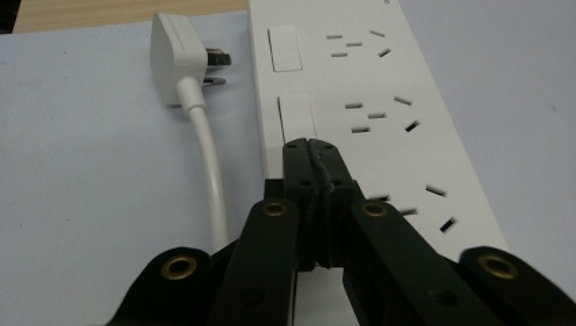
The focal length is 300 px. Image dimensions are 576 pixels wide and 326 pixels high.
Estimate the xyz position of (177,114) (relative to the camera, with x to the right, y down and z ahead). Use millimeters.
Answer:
(-59, -26, 157)

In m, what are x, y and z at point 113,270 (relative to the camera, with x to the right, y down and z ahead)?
(-0.073, 0.045, 0.122)

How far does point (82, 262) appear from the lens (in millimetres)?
123

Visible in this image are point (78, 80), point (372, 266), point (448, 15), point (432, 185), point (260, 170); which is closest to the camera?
point (372, 266)

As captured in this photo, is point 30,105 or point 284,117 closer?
point 284,117

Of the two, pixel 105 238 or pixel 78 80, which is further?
pixel 78 80

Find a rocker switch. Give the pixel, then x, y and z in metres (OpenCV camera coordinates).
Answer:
(296, 117), at (0.004, -0.020, 0.128)

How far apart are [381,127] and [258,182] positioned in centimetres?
6.1

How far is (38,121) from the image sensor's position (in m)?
0.152

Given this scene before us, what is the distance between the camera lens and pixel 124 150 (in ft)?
0.480

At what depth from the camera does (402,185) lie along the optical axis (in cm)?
11.5

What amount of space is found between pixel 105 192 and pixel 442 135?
0.154m

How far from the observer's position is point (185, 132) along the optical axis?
0.498ft

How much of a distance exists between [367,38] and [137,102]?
4.97 inches

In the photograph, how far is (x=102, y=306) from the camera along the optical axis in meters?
0.116

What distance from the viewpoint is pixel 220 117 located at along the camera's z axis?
0.156m

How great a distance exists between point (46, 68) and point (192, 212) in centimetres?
12.7

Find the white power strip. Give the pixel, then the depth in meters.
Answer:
(381, 102), 0.133 meters

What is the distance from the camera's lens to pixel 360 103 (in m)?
0.133
